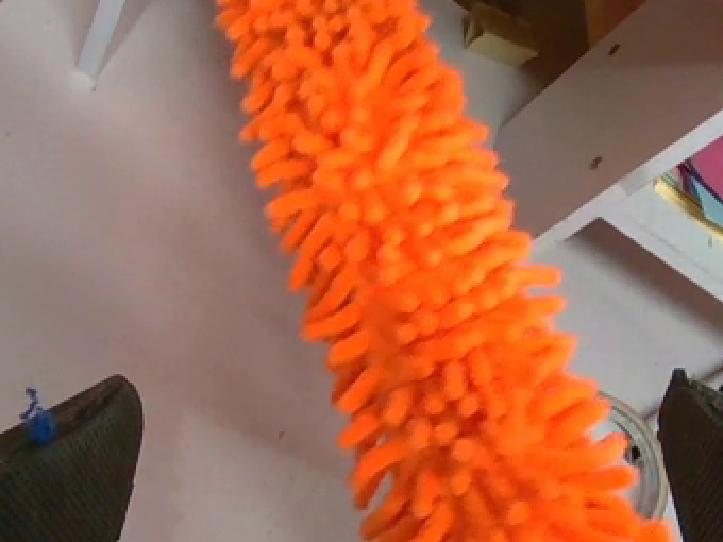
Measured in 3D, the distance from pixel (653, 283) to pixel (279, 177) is 37 cm.
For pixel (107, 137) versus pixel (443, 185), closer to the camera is pixel (443, 185).
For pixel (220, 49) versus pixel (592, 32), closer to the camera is pixel (220, 49).
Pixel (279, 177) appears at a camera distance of 33 cm.
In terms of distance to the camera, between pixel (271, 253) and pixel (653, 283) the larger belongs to pixel (653, 283).
